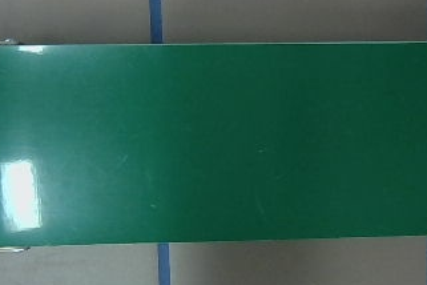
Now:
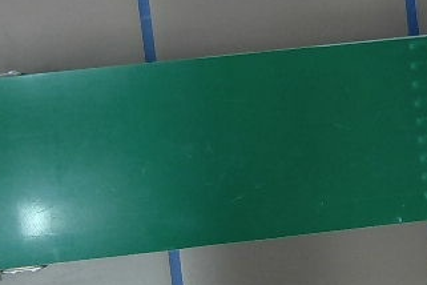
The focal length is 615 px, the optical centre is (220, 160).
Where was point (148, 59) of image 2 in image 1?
[153, 39]
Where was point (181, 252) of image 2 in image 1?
[170, 245]
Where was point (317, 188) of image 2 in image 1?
[319, 192]
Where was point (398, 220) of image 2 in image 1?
[400, 232]
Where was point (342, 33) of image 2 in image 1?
[359, 29]
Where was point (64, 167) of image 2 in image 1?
[56, 146]
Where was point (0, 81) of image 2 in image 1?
out of view
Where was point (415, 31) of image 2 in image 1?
out of view
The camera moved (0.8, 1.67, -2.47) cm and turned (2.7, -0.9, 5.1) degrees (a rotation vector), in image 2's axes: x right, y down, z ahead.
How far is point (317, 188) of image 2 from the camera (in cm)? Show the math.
Match in image 1: (319, 192)
Lens distortion: small
With the camera's turn undone = (319, 192) rotated by (-2.7, 0.9, -5.1) degrees = (333, 212)
Shift in y = 212 − 188 = 24 px
Pixels from centre = 212 − 160 = 52 px
Depth = (focal length × move down − pixels from centre × move ahead) / shift = (615 × 1.67 − 52 × (-2.47)) / 24 = (1027.05 − (-128.44)) / 24 = 1155.49 / 24 = 48.1 cm
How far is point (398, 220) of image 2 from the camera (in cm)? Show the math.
Match in image 1: (400, 232)
Lens distortion: small
With the camera's turn undone = (400, 232) rotated by (-2.7, 0.9, -5.1) degrees = (419, 245)
Shift in y = 245 − 220 = 25 px
Pixels from centre = 245 − 160 = 85 px
Depth = (focal length × move down − pixels from centre × move ahead) / shift = (615 × 1.67 − 85 × (-2.47)) / 25 = (1027.05 − (-209.95)) / 25 = 1237 / 25 = 49.5 cm
